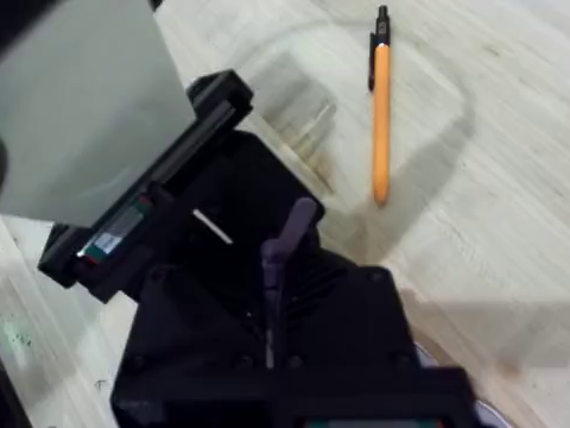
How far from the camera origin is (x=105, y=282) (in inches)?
7.15

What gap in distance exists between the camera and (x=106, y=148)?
0.438ft

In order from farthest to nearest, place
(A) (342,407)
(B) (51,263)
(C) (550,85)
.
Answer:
(C) (550,85)
(B) (51,263)
(A) (342,407)

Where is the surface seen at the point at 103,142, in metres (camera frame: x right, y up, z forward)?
(-0.055, 0.022, 0.129)

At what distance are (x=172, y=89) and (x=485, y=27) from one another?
259 mm

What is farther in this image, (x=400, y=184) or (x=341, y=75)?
(x=341, y=75)

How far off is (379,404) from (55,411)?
1.066ft

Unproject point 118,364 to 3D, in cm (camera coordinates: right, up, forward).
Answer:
(-12.4, -11.1, 31.8)

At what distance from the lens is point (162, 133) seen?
0.533 feet

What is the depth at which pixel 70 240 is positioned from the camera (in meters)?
0.17

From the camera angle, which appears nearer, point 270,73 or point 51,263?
point 51,263

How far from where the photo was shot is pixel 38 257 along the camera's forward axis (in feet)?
1.16

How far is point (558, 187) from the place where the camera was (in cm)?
27.6

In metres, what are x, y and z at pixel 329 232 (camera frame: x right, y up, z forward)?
(0.031, -0.013, 0.303)

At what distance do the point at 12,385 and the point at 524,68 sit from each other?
44.4cm

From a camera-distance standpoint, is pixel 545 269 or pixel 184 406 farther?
pixel 545 269

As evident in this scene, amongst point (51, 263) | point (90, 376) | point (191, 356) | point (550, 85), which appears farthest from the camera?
point (90, 376)

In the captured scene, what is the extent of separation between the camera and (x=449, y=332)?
10.74 inches

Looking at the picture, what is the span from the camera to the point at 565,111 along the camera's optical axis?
285mm

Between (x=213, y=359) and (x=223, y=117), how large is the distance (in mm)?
113

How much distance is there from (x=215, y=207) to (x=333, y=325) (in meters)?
0.10

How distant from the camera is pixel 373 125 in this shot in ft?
1.01

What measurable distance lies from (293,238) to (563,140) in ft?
0.71
